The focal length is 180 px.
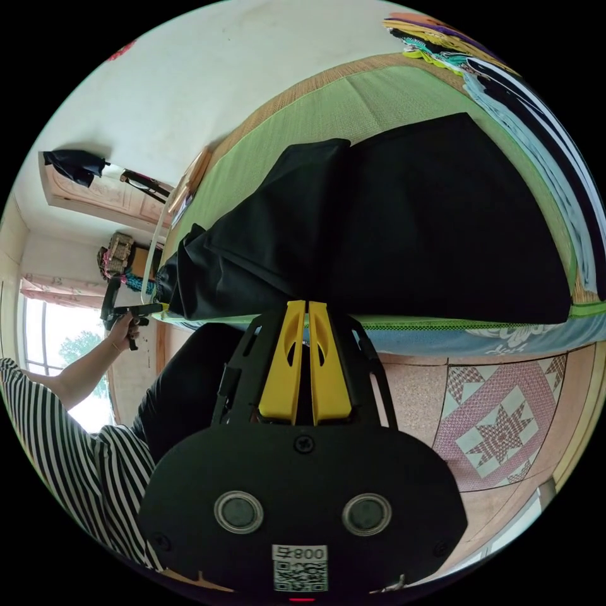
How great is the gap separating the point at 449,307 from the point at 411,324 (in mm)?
53

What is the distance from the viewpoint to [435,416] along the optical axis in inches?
27.71

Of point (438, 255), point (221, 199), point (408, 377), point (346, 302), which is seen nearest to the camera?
point (438, 255)

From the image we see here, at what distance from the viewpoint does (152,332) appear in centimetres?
312.1

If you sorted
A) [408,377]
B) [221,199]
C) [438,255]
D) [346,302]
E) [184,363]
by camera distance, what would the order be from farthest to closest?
[408,377] > [221,199] > [184,363] > [346,302] > [438,255]

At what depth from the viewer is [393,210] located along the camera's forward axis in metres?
0.21

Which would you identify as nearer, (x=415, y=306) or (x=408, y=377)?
(x=415, y=306)

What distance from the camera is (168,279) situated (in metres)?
0.70

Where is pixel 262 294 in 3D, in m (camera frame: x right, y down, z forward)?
(-0.076, -0.023, 0.297)

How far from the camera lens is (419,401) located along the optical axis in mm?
775

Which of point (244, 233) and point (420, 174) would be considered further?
point (244, 233)

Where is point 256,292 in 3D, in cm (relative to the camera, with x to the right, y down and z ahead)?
(-8.9, -2.7, 30.5)

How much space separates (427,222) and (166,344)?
4.71 m

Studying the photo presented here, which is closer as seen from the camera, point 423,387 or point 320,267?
point 320,267

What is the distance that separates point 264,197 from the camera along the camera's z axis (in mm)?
317

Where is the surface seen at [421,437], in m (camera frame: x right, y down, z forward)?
(0.648, 0.726, 0.716)

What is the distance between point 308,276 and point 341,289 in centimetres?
5.3

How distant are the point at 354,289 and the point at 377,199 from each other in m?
0.14

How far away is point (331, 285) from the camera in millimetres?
266

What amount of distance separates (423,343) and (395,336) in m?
0.05

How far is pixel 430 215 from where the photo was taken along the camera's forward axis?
180 millimetres

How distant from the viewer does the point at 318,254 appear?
0.879 feet

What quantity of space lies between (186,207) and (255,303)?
1.25 m
